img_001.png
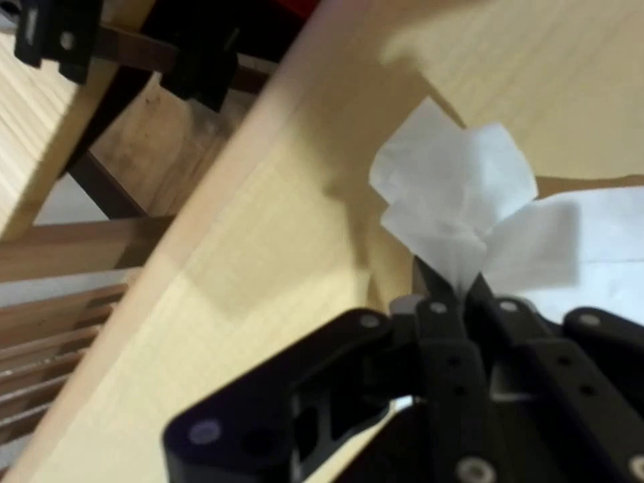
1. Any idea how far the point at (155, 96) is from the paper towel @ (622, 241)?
They're about 1.288 meters apart.
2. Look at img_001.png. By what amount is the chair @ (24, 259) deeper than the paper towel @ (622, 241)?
About 0.257 meters further away.
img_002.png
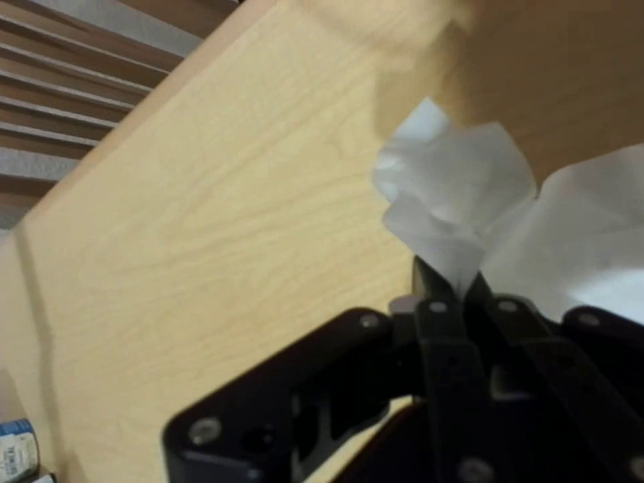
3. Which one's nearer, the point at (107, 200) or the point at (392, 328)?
the point at (392, 328)
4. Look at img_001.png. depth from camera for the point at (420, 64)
Estimated at 0.196 meters.
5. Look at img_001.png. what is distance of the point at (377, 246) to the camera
Roughly 0.220 meters from the viewpoint.
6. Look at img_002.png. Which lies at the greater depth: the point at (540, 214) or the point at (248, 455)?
The point at (540, 214) sits farther back.
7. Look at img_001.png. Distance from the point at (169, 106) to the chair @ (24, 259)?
Close to 0.925 meters.
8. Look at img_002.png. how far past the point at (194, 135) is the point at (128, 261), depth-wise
Around 0.081 meters deeper.
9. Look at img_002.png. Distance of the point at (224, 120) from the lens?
The point at (224, 120) sits about 0.341 meters away.
